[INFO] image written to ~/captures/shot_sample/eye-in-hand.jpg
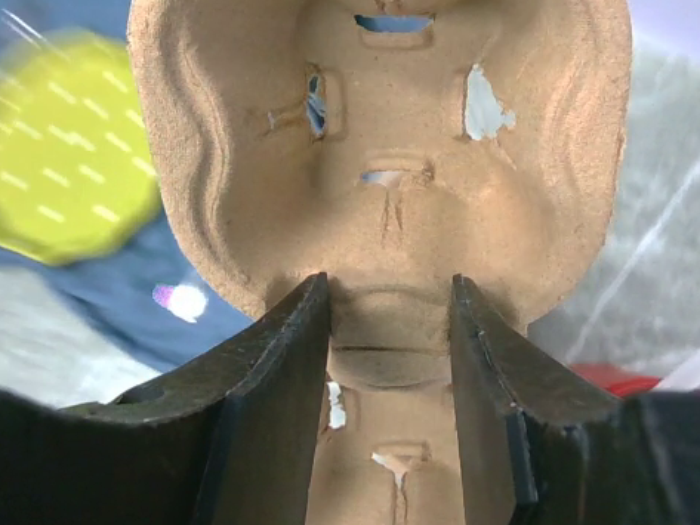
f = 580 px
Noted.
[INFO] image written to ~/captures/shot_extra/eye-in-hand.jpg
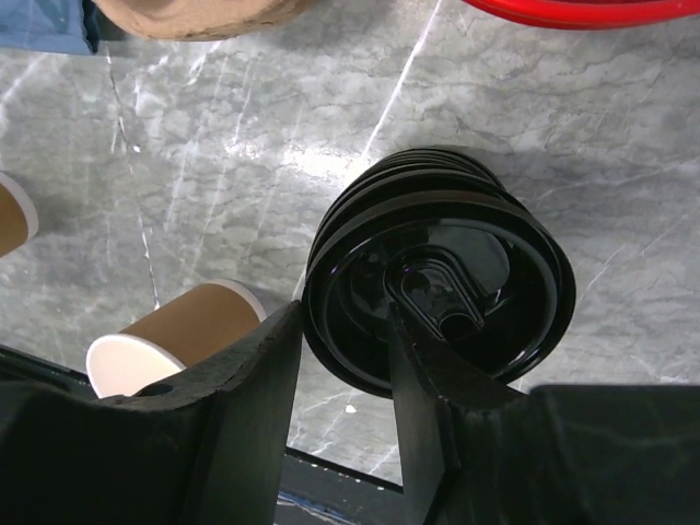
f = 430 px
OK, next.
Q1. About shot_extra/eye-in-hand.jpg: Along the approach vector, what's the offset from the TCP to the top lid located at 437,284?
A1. 1.1 centimeters.

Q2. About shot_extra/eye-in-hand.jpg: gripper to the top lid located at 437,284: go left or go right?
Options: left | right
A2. right

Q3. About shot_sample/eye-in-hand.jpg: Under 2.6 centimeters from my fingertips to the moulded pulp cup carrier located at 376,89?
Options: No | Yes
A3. No

